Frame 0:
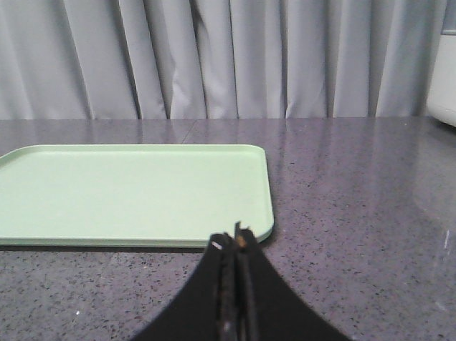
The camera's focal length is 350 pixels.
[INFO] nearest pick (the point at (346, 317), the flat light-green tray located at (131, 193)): the point at (346, 317)
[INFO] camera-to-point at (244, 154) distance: 20.7 inches
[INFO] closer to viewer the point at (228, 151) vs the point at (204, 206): the point at (204, 206)
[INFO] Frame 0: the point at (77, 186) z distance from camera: 16.9 inches
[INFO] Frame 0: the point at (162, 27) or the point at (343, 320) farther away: the point at (162, 27)
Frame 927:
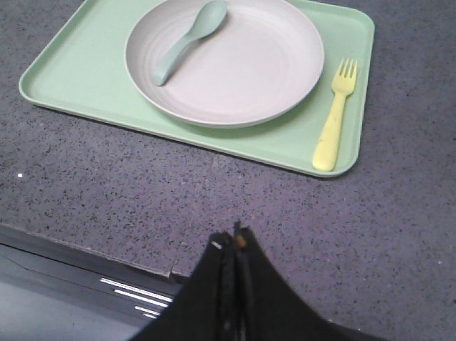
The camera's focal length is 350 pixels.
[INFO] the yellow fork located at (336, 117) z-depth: 14.7 inches
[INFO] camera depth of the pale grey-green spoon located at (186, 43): 16.7 inches
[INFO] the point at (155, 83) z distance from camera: 15.9 inches
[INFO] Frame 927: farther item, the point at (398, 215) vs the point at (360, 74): the point at (360, 74)
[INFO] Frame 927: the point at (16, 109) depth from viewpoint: 15.3 inches
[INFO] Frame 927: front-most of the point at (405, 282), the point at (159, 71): the point at (405, 282)
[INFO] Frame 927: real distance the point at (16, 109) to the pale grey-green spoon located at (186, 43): 8.1 inches
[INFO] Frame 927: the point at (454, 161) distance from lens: 14.1 inches
